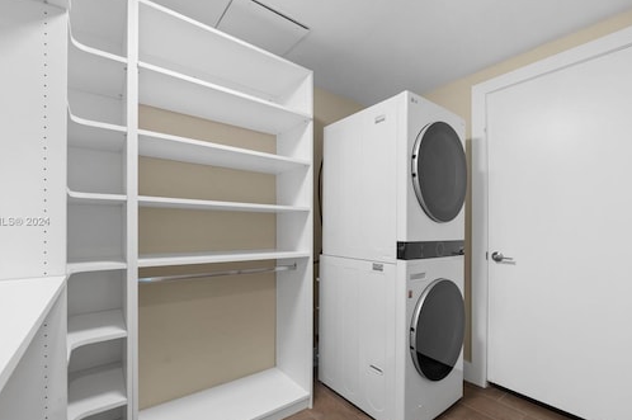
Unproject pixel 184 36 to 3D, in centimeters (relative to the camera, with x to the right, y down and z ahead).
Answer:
(-69, -89, 156)

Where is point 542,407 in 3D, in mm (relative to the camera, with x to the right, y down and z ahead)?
(1485, 1317, 2084)

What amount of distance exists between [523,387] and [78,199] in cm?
290

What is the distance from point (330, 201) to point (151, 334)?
4.72 ft

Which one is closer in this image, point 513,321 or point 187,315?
point 187,315

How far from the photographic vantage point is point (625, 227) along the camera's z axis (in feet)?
6.05

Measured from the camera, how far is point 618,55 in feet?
6.30

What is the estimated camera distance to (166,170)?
1804 mm

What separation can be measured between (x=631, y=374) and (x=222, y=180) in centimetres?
264

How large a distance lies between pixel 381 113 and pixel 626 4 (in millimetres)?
1420

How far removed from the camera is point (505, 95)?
235cm

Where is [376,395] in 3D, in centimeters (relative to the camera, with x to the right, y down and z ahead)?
(35, 111, 181)

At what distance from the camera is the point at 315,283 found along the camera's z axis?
2.59 meters

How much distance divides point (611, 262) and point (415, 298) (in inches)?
45.7

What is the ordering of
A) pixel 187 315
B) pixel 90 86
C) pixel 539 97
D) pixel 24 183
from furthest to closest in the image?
pixel 539 97 → pixel 187 315 → pixel 90 86 → pixel 24 183

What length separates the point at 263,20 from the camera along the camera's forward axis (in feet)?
6.08

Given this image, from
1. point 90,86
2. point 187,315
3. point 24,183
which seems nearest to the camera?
point 24,183

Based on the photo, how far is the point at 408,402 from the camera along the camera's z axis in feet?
5.53

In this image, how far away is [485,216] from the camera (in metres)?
2.39

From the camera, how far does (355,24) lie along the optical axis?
1.93 metres

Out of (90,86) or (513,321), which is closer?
(90,86)

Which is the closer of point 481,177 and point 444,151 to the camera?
point 444,151

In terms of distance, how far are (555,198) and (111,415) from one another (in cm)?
295
